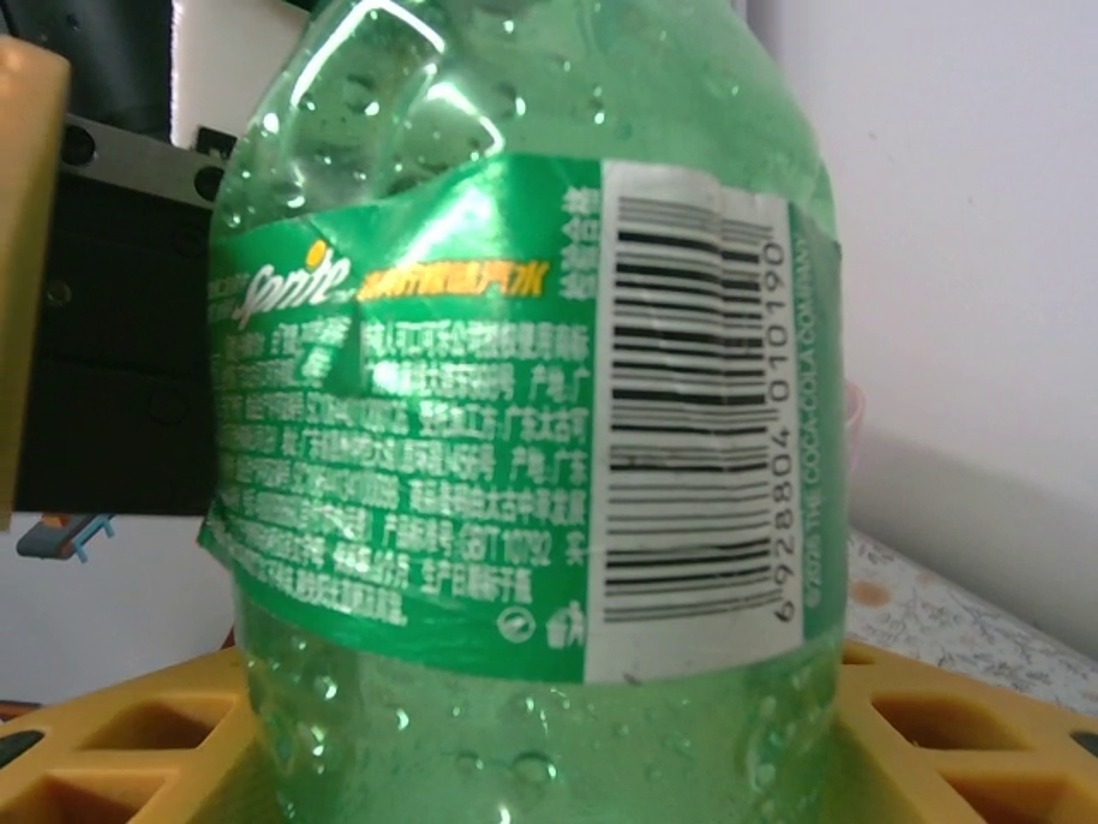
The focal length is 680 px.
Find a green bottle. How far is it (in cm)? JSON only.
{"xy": [527, 519], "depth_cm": 5.6}
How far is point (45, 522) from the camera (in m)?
0.621
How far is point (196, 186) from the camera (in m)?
0.111
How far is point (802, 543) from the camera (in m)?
0.064
